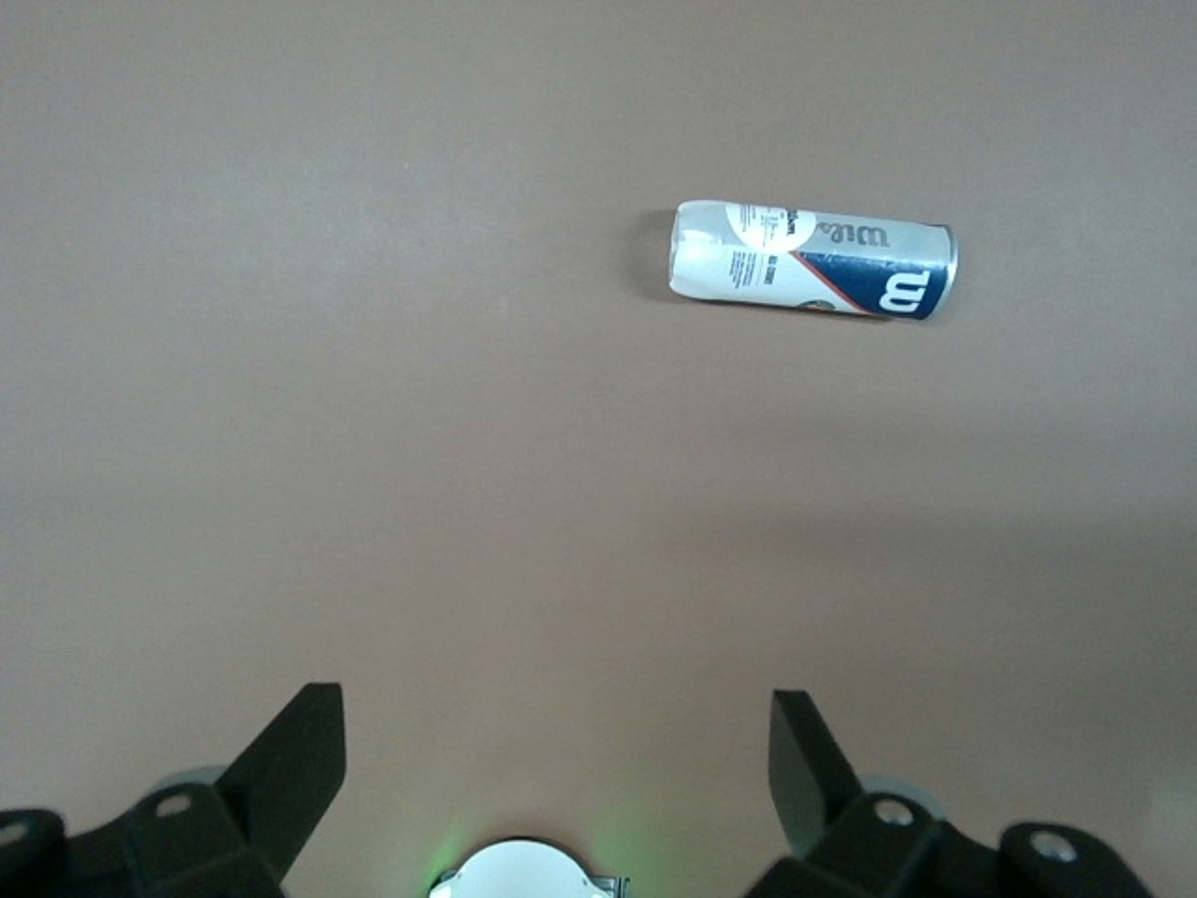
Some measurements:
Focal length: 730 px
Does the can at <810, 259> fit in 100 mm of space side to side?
yes
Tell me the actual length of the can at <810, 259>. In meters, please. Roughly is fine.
0.22 m.
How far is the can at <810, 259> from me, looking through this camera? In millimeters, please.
About 544 mm.
